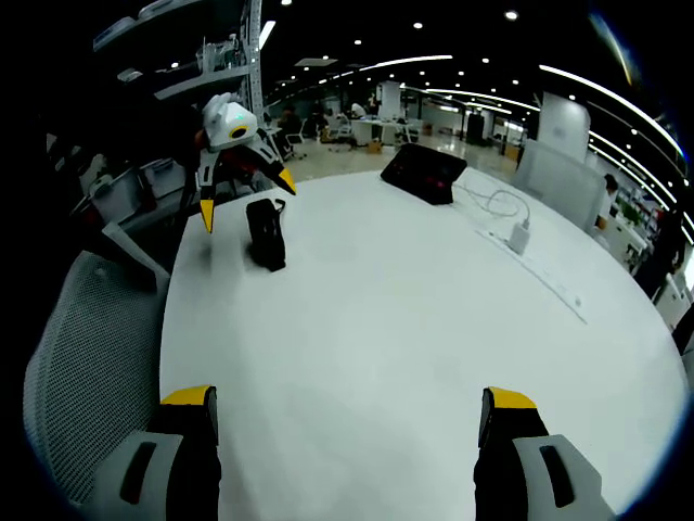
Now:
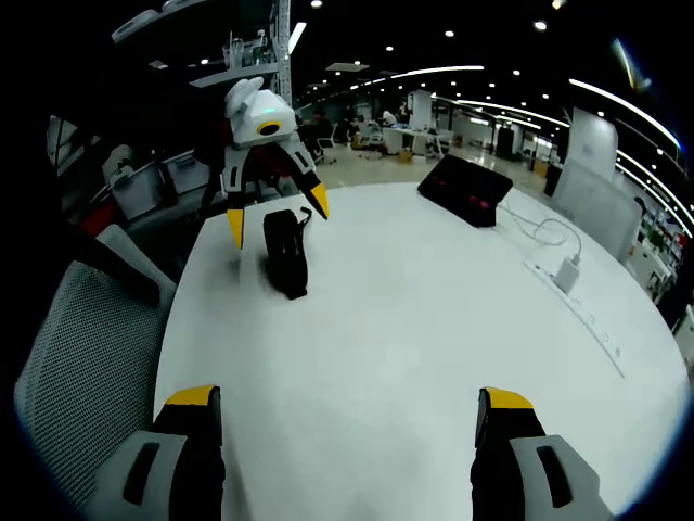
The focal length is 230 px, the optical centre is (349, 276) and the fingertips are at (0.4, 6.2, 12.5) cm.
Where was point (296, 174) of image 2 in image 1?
[263, 165]
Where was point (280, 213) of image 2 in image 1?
[259, 202]
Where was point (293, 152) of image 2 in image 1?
[258, 149]
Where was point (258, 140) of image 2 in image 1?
[229, 143]
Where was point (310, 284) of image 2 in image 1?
[288, 261]
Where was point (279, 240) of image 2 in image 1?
[260, 222]
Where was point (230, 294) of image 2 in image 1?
[220, 278]
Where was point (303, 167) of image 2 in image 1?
[268, 159]
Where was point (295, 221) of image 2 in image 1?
[273, 208]
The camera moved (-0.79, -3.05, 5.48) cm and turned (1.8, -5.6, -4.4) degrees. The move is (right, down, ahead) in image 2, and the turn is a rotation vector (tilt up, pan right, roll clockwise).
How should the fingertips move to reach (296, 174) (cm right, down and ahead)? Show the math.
Match in image 1: (263, 165)
Lens distortion: too large to triangulate
Depth: about 26.8 cm
Right of the camera: about -6.8 cm
Down from the camera: about -13.0 cm
Offset = (right, down, depth) - fingertips = (-6.8, -13.0, 26.8) - (0.4, 6.2, 12.5) = (-7.2, -19.2, 14.3) cm
If I closed now, would that point be between the fingertips? no
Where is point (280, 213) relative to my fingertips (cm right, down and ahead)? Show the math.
Match in image 1: (259, 202)
Lens distortion: too large to triangulate
Depth: about 28.5 cm
Right of the camera: about -9.1 cm
Down from the camera: about -8.3 cm
Offset = (right, down, depth) - fingertips = (-9.1, -8.3, 28.5) - (0.4, 6.2, 12.5) = (-9.5, -14.5, 16.0) cm
If I closed now, would that point be between the fingertips? no
